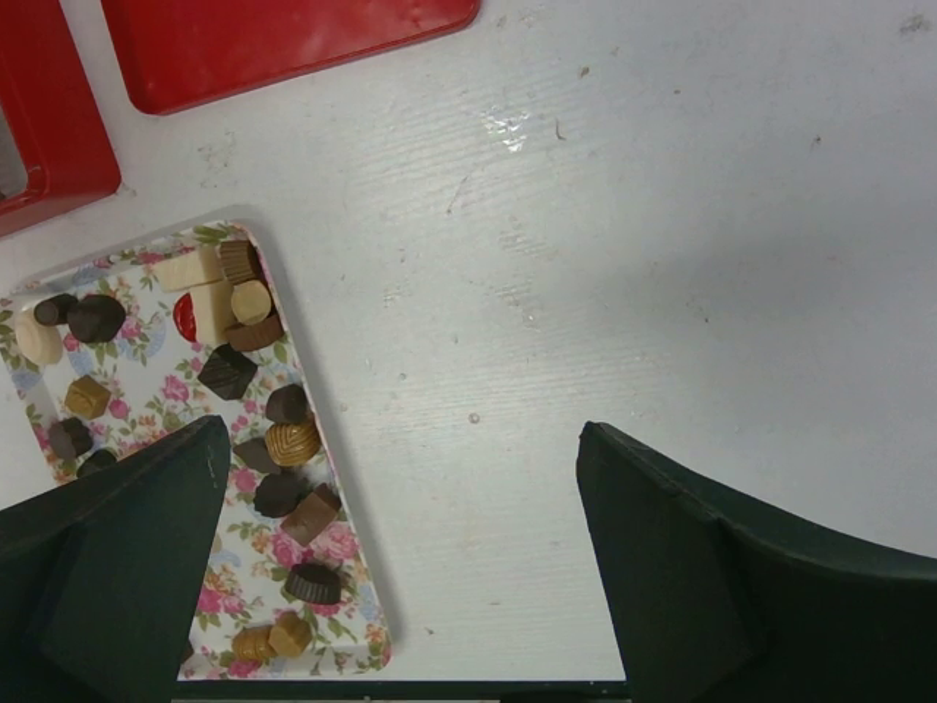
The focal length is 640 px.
If I pad the canvas so the red box located at column 19, row 30 ends up centred, which side needs the extra padding, right or left? Answer in JSON. -> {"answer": "left"}
Would swinging the camera left bring the tray located at column 148, row 362 closer to the middle of the image? Answer in JSON. -> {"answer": "yes"}
If the red lid were moved to the opposite side of the gripper, would it then be to the right of the gripper from the camera's view? Answer in JSON. -> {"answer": "yes"}
